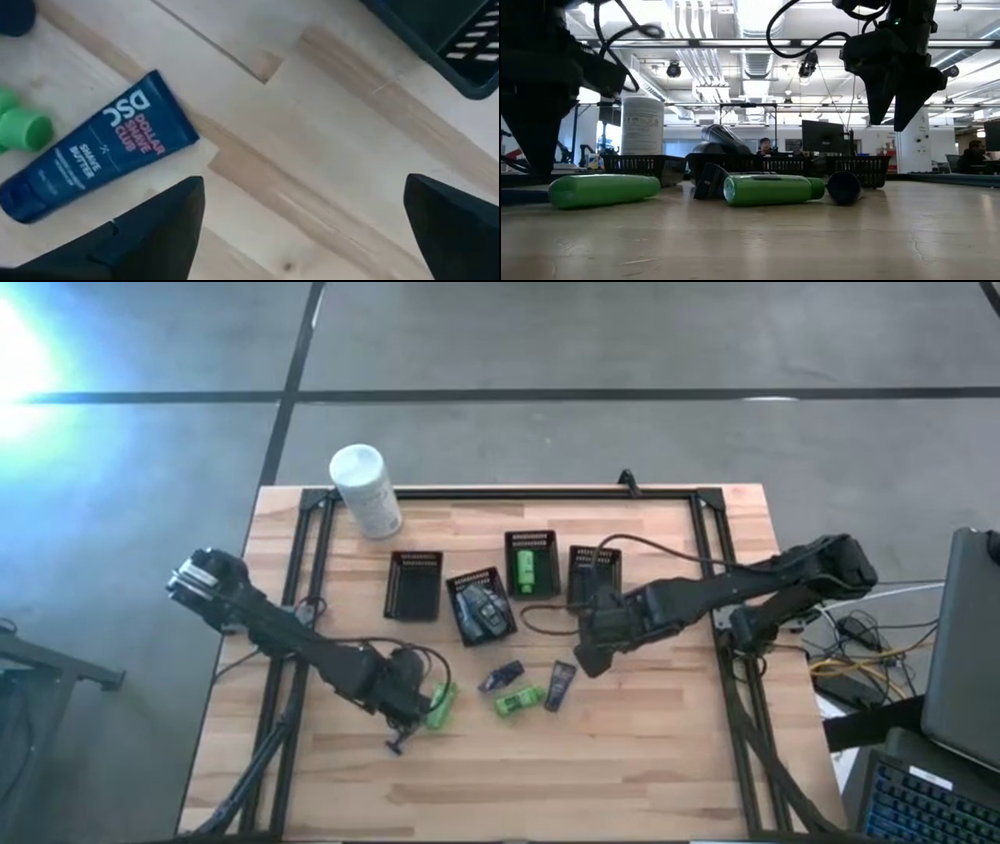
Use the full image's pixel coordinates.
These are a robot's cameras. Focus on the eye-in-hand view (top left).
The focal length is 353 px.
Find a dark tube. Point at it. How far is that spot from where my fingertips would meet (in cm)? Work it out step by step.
Where the fingertips would meet: pixel (313, 197), depth ≈ 10.9 cm
Dark tube: pixel (98, 147), depth ≈ 18.7 cm
Ahead = object depth − fingertip depth = 18.7 − 10.9 = 7.8 cm
Right of the fingertips ≈ -10.7 cm
Down from the fingertips ≈ -1.3 cm
Total distance = √(ahead² + right² + down²) = √(7.8² + (-10.7)² + (-1.3)²) = 13.3 cm
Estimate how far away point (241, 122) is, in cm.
19.9
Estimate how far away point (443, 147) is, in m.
0.196
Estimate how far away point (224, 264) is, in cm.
21.0
